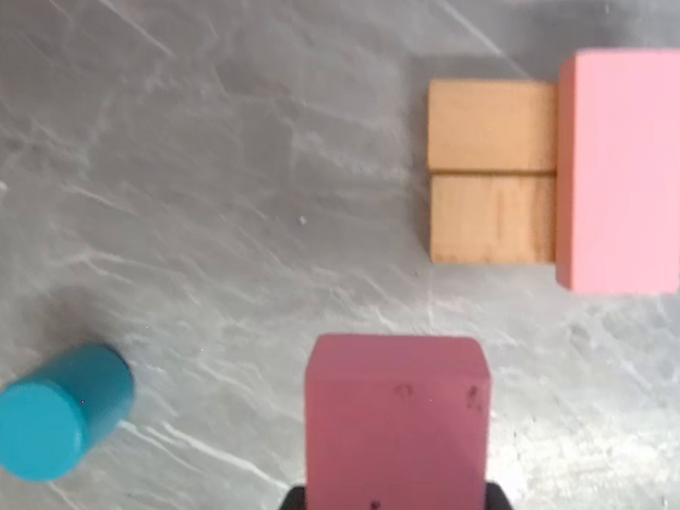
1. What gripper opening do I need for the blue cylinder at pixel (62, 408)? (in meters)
0.026 m.
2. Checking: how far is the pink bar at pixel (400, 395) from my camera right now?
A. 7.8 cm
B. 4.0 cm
A. 7.8 cm
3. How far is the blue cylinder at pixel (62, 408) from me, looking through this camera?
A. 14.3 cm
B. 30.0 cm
A. 14.3 cm
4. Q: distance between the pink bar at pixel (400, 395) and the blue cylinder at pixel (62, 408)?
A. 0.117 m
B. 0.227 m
A. 0.117 m
